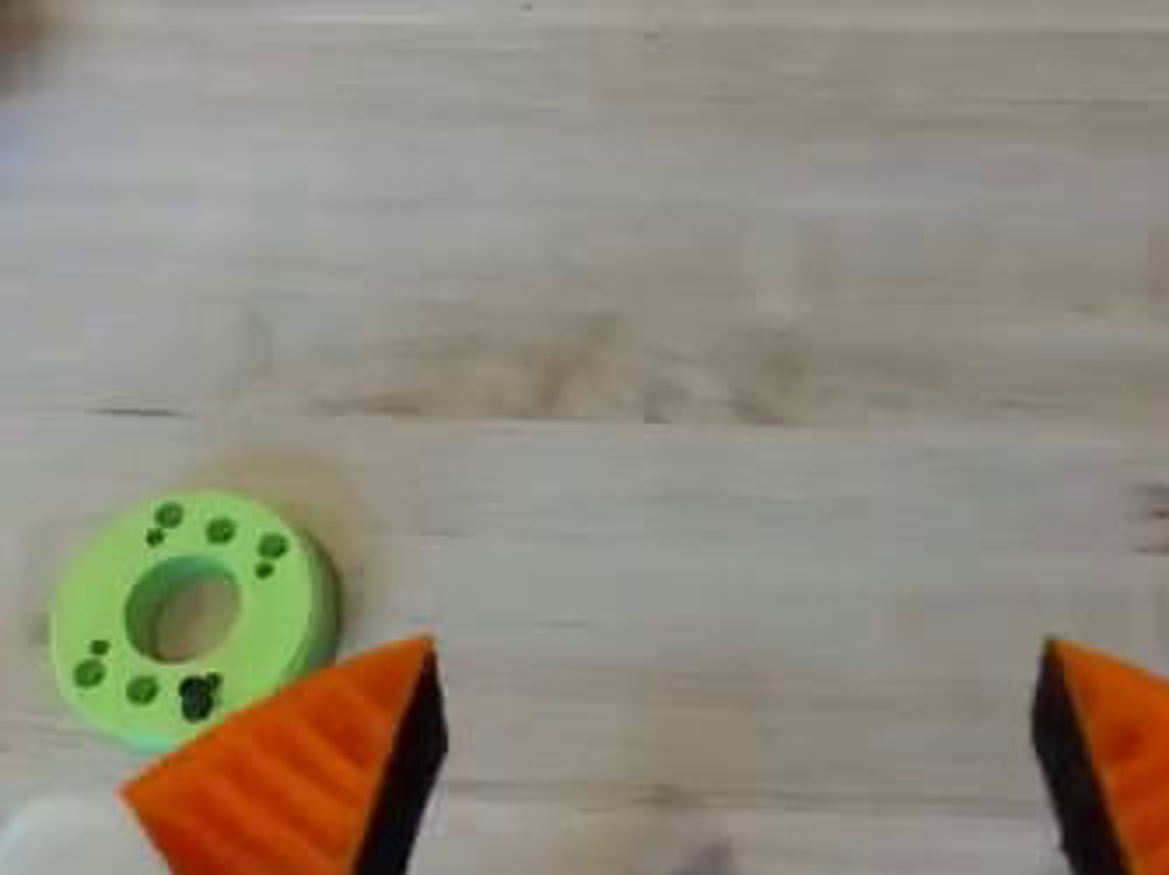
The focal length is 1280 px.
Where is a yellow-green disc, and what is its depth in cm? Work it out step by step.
Position in the image: (197, 537)
Opposite edges: (58, 678), (310, 541)
Apparent size = √((310 - 58)² + (678 - 541)²) = 287 px
Actual size ≈ 9.0 cm
Distance = focal length · actual size / apparent size = 1280 · 9.0 / 287 = 40.1 cm
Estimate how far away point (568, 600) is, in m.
0.43
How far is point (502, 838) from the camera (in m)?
0.41
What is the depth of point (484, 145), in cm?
50.6
